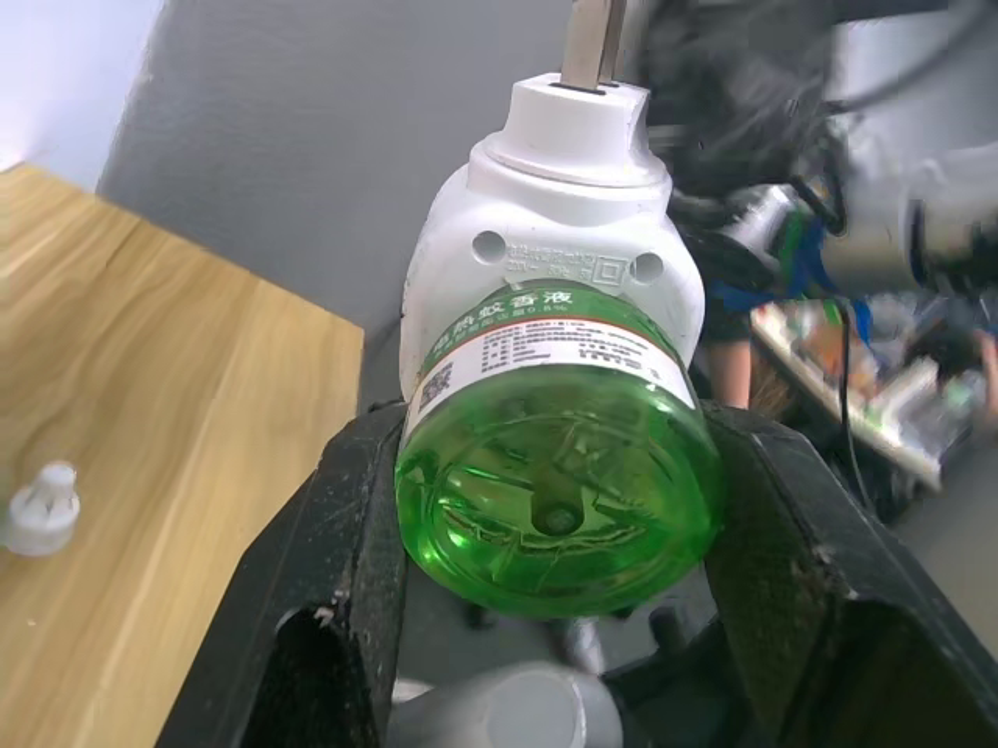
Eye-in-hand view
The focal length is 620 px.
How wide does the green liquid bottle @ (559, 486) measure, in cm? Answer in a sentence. The green liquid bottle @ (559, 486) is approximately 3.8 cm in width.
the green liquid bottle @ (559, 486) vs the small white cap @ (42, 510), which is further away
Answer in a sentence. Between the green liquid bottle @ (559, 486) and the small white cap @ (42, 510), the greater distance from the camera belongs to the small white cap.
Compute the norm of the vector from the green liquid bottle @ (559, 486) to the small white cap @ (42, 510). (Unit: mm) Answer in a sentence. In the real scene, the green liquid bottle @ (559, 486) and the small white cap @ (42, 510) are separated by 277 mm, point to point.
